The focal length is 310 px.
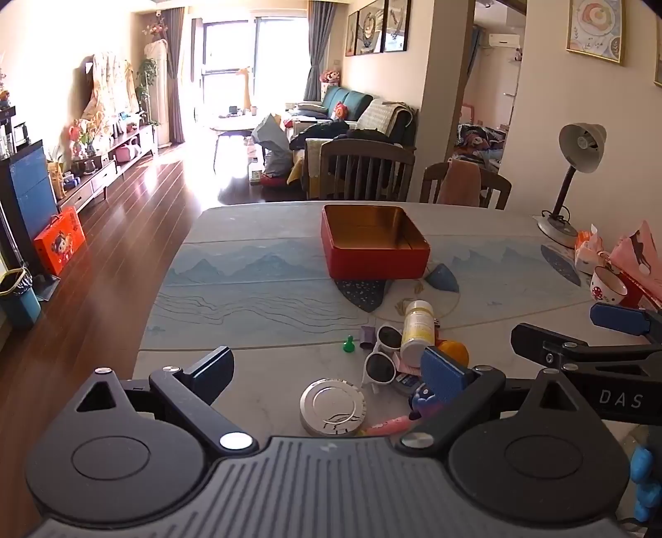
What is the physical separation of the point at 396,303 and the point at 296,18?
5033 mm

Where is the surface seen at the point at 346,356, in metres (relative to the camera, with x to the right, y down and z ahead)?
(0.025, 0.111, 0.415)

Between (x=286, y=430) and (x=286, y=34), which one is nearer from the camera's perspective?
(x=286, y=430)

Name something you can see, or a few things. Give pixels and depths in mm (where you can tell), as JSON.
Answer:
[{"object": "round silver tin", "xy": [333, 407], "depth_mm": 330}, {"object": "desk lamp", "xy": [580, 149], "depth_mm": 570}, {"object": "mug", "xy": [607, 286]}, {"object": "wooden floor", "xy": [104, 269], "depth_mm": 1675}, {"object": "small green pawn", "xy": [348, 344], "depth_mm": 421}, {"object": "open red tin box", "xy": [375, 247]}]

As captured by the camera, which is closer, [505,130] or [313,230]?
[313,230]

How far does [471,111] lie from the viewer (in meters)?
4.53

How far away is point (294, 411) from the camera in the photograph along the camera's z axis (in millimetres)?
341

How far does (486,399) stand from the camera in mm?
75

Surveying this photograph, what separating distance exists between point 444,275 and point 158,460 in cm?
60.0

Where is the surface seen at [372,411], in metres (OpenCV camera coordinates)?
(0.054, 0.164, 0.349)

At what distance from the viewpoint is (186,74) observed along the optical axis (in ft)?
12.07

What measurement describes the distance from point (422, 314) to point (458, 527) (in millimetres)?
400

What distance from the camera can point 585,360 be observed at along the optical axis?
0.10 metres

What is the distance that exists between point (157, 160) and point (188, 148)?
0.58 metres

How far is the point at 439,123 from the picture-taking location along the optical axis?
209.3cm

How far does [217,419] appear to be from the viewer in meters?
0.07

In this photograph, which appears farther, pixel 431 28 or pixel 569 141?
pixel 431 28

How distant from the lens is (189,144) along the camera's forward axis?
4.14 m
